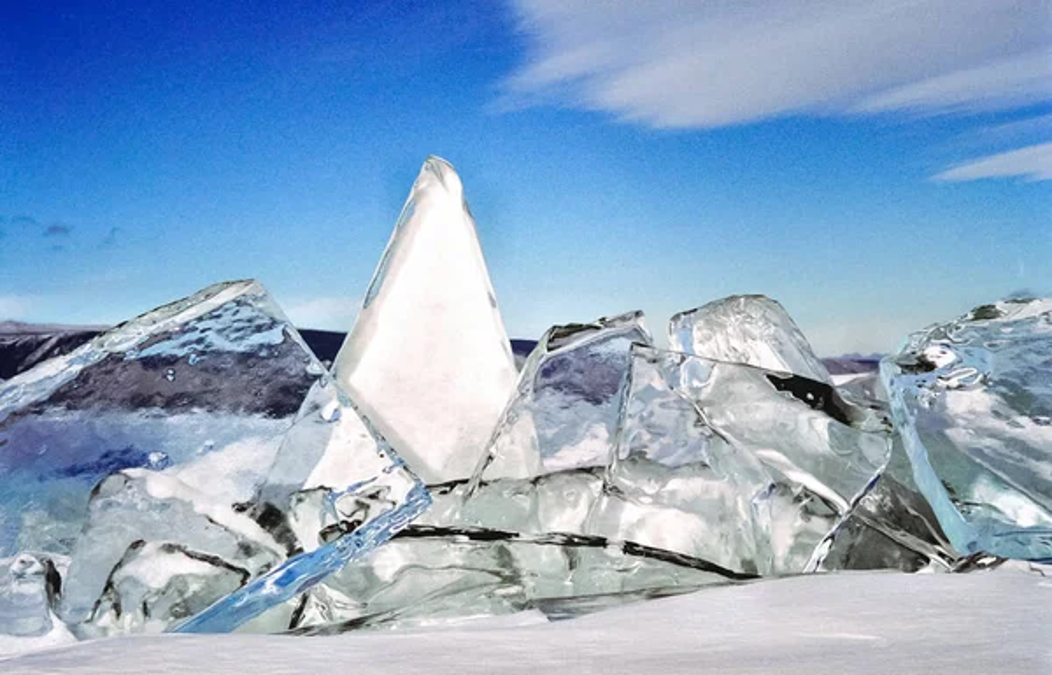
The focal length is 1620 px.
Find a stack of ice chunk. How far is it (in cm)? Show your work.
Pixel: (982, 425)
Opposite edges: (970, 312), (998, 554)
Size in the image = √((998 − 970)² + (554 − 312)²) = 244 px
Actual size ≈ 45.8 cm
Distance from the camera = focal length × actual size ÷ size in the image = 1620 × 45.8 ÷ 244 = 304.1 cm
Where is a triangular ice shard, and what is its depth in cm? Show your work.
Pixel: (432, 337)
Opposite edges: (432, 158), (432, 481)
Size in the image = 481 − 158 = 323 px
Actual size ≈ 68.2 cm
Distance from the camera = focal length × actual size ÷ size in the image = 1620 × 68.2 ÷ 323 = 342.1 cm
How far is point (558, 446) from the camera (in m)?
3.187
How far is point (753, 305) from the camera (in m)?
3.759
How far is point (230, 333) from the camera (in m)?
2.981
